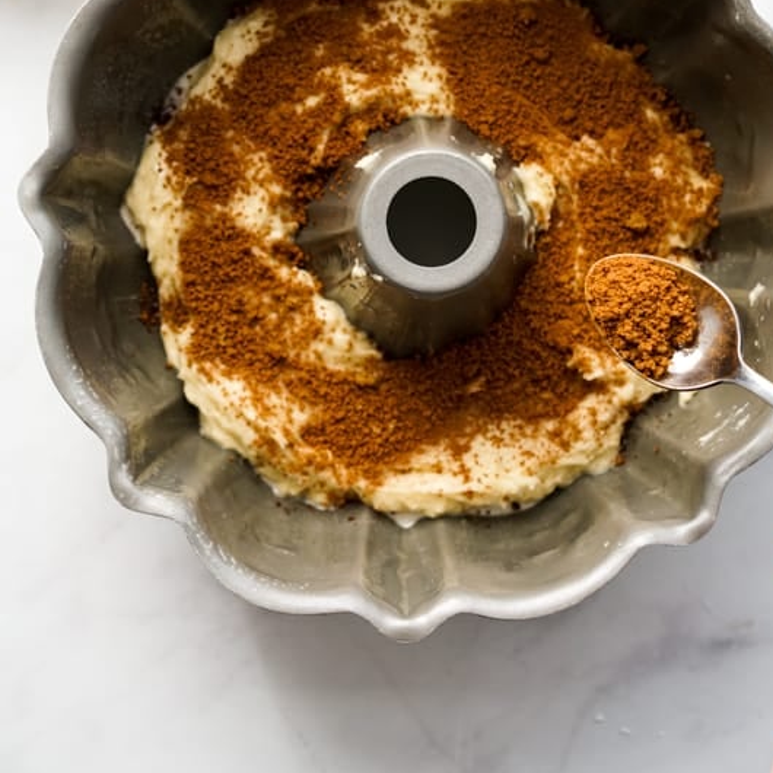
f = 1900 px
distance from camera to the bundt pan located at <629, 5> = 61.9 centimetres.
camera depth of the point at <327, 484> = 60.4 centimetres.
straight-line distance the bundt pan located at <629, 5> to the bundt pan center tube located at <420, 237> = 10.4 centimetres.
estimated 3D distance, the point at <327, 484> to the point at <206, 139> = 11.7 centimetres.
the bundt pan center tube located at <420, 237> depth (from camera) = 63.7 centimetres.
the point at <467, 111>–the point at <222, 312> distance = 10.2 centimetres.
